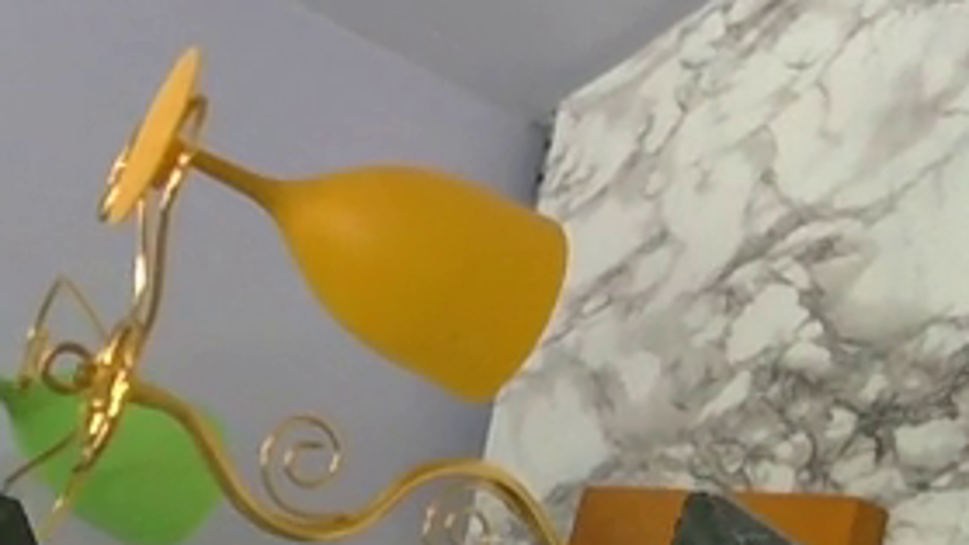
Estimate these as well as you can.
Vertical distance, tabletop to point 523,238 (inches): 7.9
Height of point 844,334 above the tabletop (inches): 0.0
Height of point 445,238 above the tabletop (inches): 9.2
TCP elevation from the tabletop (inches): 14.9
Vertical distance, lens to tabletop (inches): 17.3
